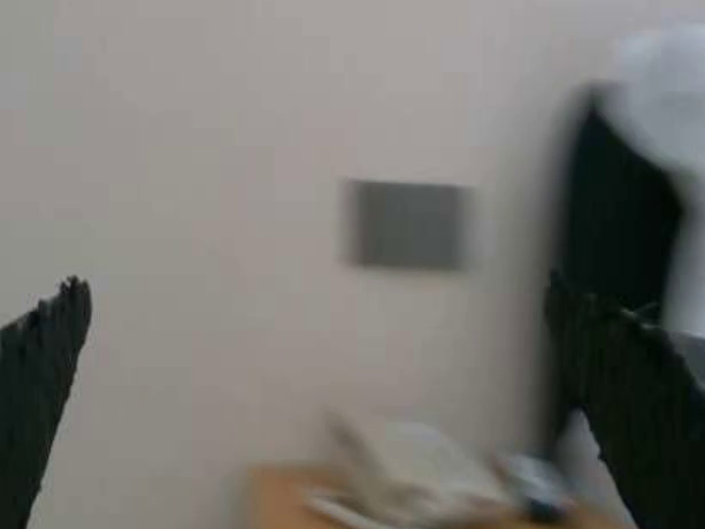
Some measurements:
Query: camera to the spot at [398, 273] distance pls
Give it in inches.
Result: Approx. 30.0in
Query: need distance the spot at [292, 207] to the spot at [398, 273]
Give it in inches.
Result: Approx. 6.2in
Query: Distance from the spot at [575, 40] to the spot at [105, 361]? Give it in inches.
Result: Approx. 27.0in
